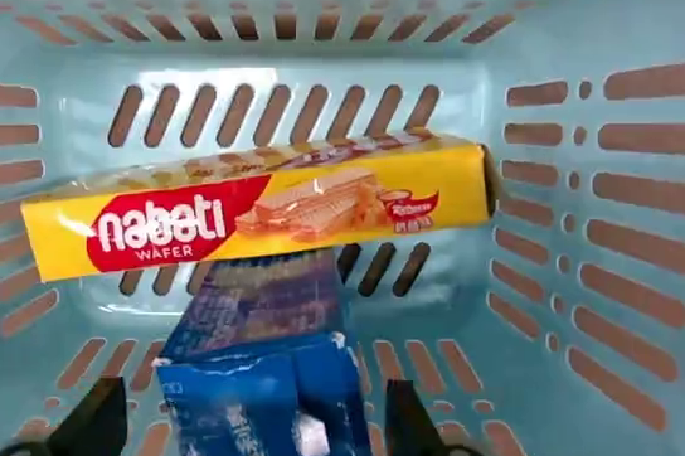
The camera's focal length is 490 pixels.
To face the long yellow box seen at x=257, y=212 head-on, the hand should translate 0.2 in left and 2.1 in up.
Measured from the fingertips, the blue packet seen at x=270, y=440 is 0.9 in away.
To grasp the light blue basket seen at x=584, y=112, the jaws have to slide right.
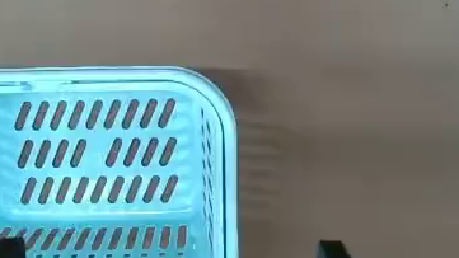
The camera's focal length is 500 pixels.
Measured from the fingertips, the basket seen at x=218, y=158 is 10.7 in away.
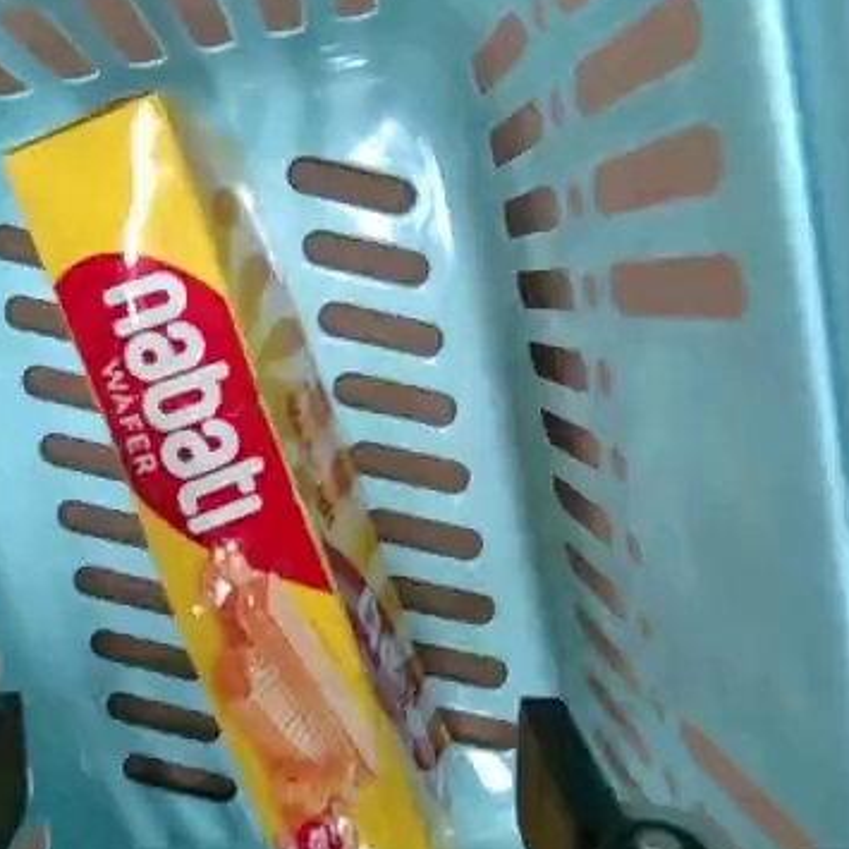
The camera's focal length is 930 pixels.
Measured from the fingertips, the yellow wafer box seen at x=223, y=622 is 1.7 in away.
